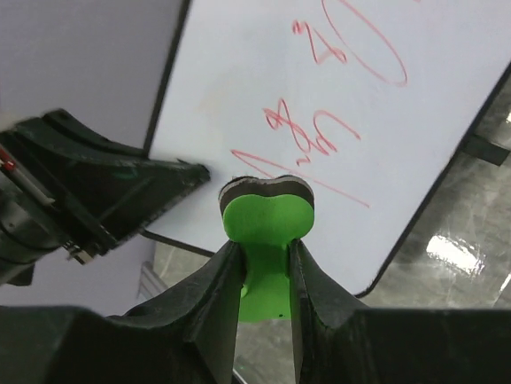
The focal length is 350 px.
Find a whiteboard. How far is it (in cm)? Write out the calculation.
Position in the image: (352, 92)
Edge pixels: (176, 61), (457, 145)
Span in the image = sqrt((457 - 176)^2 + (145 - 61)^2) = 293 px
True span: about 20.1 cm
Depth = focal length * true span / span in the image = 350 * 20.1 / 293 = 24.0 cm
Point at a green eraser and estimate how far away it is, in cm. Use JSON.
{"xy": [267, 214], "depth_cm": 13.1}
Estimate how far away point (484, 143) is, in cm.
25.5
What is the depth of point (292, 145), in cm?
24.6
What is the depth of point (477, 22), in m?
0.219
